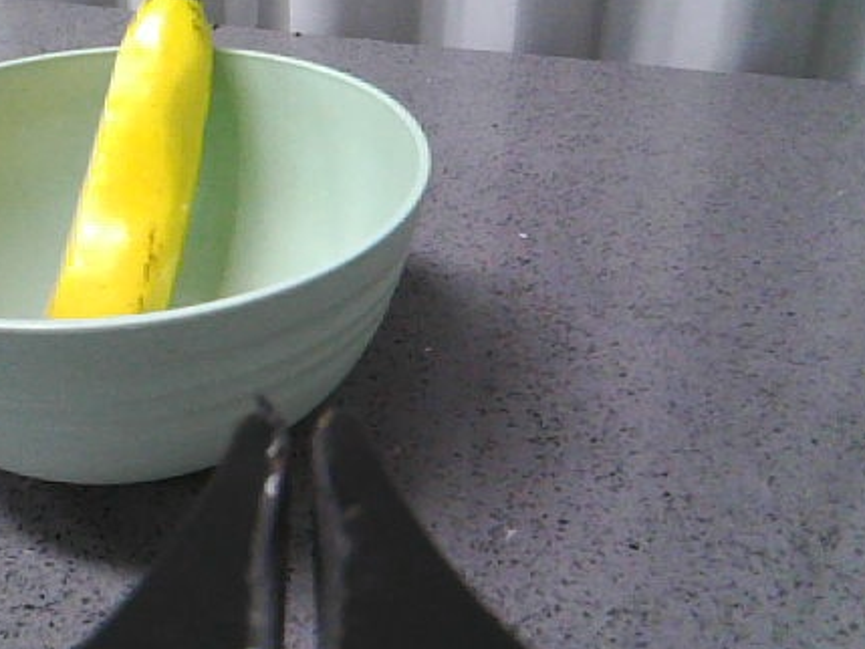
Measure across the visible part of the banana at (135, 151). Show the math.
Physical size ≈ 3.8 cm
Edges: (95, 141), (198, 169)
Size in the image = √((198 - 95)² + (169 - 141)²) = 107 px
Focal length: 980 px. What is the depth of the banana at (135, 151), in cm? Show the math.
Depth = focal length · physical size / size in the image = 980 · 3.8 / 107 = 34.8 cm
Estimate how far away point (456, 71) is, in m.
0.642
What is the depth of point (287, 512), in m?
0.094
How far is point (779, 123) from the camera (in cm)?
55.7
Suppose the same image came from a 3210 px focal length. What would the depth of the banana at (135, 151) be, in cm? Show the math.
Depth = focal length · physical size / size in the image = 3210 · 3.8 / 107 = 114.0 cm
